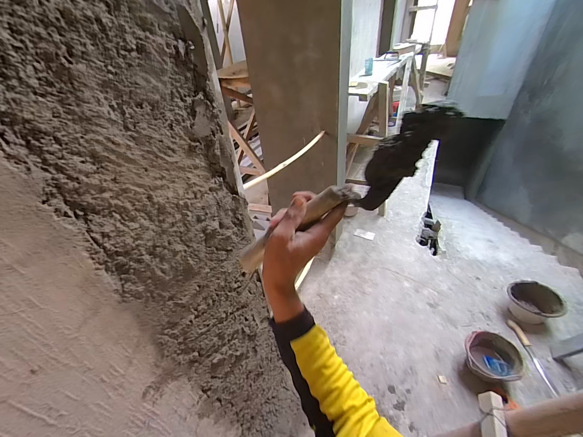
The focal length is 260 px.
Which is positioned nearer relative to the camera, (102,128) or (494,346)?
(102,128)

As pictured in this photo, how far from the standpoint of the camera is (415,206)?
2.252 m

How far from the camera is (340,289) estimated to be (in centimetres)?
179.1

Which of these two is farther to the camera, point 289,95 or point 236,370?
point 289,95

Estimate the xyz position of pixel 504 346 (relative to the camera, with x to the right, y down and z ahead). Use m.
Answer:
(1.172, 0.703, 1.407)

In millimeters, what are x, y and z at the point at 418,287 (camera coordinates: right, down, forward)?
(870, 469, 1751)

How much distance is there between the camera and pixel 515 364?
1.359 m

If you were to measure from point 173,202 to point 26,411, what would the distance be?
0.376m

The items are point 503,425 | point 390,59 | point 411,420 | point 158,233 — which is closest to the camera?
point 158,233

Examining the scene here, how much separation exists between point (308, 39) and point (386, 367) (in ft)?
5.485

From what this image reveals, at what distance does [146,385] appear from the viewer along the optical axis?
1.838 ft

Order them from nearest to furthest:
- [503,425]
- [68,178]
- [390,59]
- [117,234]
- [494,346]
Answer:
[68,178]
[117,234]
[503,425]
[494,346]
[390,59]

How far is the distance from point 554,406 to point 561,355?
53.8 centimetres

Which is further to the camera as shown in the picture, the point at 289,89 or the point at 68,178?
the point at 289,89

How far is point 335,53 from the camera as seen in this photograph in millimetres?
1111

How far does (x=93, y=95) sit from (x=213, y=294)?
19.97 inches

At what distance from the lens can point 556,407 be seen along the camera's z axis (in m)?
1.167

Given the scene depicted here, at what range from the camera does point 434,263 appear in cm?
187.0

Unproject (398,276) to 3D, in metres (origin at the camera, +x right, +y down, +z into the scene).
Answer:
(0.763, 0.416, 1.832)

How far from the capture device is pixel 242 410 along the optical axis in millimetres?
1042

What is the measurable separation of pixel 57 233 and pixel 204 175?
0.923 ft

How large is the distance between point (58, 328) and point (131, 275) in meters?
0.122

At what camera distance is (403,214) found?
2.273 meters
